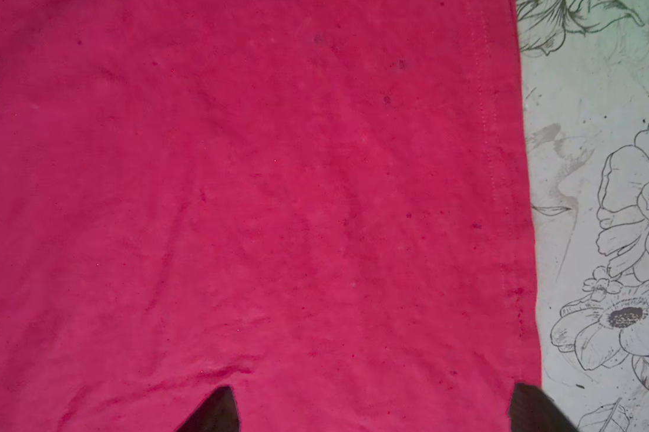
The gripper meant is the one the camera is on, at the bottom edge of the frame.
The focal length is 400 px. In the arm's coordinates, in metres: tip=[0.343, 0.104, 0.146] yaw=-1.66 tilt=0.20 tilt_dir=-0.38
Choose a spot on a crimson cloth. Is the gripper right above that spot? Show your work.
Crimson cloth: at (177, 168)
Where the gripper would land: (366, 211)
Offset right in the picture ≈ -0.102 m
Offset up in the picture ≈ 0.025 m
Picture right, in the arm's axes = (cos(yaw), sin(yaw)) = (cos(-1.66), sin(-1.66)) = (-0.089, -0.996)
Picture up, in the arm's axes = (-sin(yaw), cos(yaw)) = (0.996, -0.089)
Move = offset right × picture right + offset up × picture up = -0.102 × (-0.089, -0.996) + 0.025 × (0.996, -0.089) = (0.034, 0.099) m
Goal = tip + move = (0.343, 0.104) + (0.034, 0.099) = (0.377, 0.203) m
Distance to move = √(0.034² + 0.099²) = 0.105 m
Lined up (within 0.02 m)? 0.105 ≥ 0.02, so no
